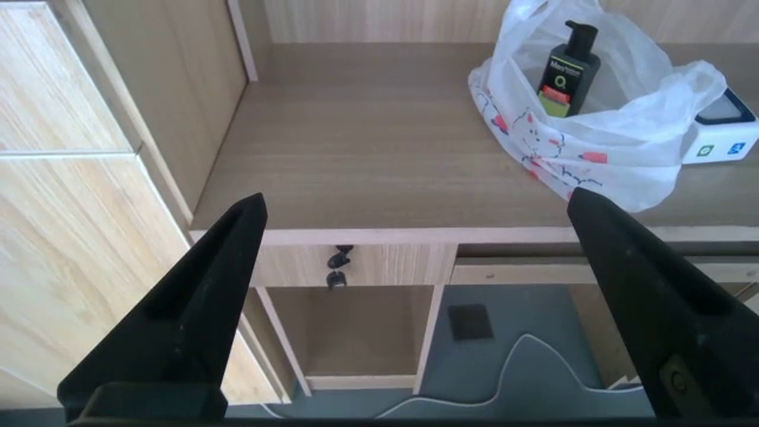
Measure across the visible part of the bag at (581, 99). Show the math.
Physical size ≈ 26.3 cm
Edge pixels: (494, 51), (683, 155)
Size in the image = √((683 - 494)² + (155 - 51)²) = 216 px
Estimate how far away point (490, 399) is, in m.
1.019
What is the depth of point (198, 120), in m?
0.469
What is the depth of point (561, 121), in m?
0.418
